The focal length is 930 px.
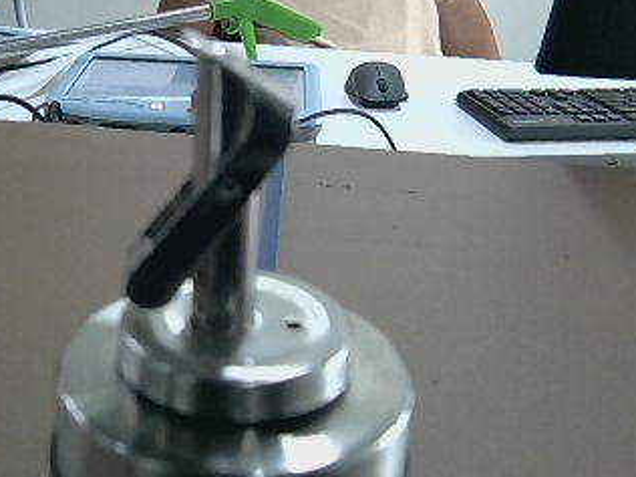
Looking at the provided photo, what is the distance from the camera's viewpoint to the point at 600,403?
432 millimetres

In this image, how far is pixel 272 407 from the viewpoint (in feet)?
0.473

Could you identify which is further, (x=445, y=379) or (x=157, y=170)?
(x=157, y=170)

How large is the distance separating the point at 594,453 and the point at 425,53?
1320 mm

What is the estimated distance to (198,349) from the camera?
0.481 feet

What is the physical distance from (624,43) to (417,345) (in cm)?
44.3

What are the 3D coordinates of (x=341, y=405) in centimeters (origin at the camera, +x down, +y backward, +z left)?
(2.7, -15.3, -0.4)

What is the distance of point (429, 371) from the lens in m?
0.440

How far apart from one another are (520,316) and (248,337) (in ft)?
1.196

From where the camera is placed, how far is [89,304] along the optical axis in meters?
0.458

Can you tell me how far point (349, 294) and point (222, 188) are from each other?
36.5cm

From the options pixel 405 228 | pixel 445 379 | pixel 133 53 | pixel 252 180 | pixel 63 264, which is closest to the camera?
pixel 252 180

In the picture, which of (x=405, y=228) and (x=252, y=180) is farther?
(x=405, y=228)

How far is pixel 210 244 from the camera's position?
0.141m

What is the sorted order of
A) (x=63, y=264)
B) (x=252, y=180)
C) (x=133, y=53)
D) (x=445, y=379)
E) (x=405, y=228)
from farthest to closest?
(x=133, y=53) > (x=405, y=228) > (x=63, y=264) > (x=445, y=379) > (x=252, y=180)

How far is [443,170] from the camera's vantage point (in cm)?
67.4

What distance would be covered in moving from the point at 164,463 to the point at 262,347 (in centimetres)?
2.4

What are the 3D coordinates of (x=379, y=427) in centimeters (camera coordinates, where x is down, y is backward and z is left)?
(3.0, -15.1, -1.0)

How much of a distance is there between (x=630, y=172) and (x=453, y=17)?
1052 mm

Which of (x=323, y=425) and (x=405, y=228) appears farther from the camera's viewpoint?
(x=405, y=228)

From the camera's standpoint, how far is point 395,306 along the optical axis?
491 millimetres

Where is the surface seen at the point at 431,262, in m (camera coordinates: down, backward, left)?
(0.014, -0.541, -0.064)

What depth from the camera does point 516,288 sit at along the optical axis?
52.3 cm
